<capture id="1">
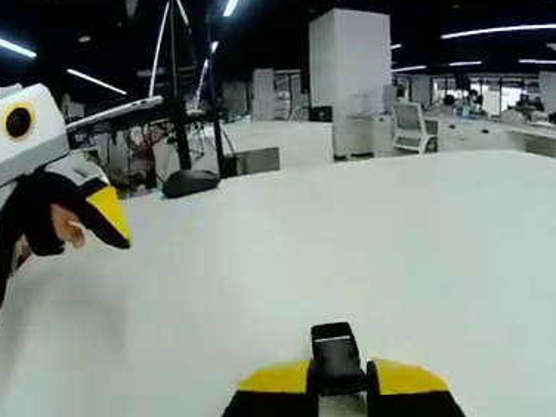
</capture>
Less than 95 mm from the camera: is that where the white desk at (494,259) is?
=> No.
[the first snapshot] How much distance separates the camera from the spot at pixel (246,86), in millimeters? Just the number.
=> 5428
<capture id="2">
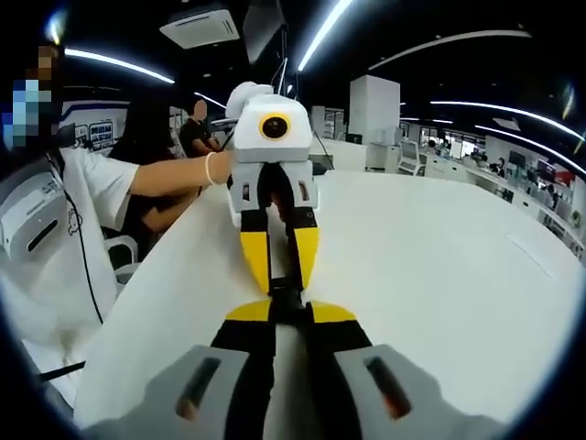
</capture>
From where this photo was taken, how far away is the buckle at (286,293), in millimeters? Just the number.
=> 135
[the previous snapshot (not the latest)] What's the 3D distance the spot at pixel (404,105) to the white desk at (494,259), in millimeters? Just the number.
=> 3205
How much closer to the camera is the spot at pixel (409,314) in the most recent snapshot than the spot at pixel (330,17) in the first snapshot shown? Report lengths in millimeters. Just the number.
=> 4196
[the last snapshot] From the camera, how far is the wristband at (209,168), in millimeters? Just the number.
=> 278
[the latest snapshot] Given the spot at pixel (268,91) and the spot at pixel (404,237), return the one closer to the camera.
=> spot at pixel (268,91)
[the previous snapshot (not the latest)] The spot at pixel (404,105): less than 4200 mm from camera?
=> Yes.
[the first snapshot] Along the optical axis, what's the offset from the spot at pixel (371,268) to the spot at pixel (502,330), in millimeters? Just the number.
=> -89
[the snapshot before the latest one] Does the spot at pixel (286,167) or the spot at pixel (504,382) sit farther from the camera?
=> spot at pixel (286,167)
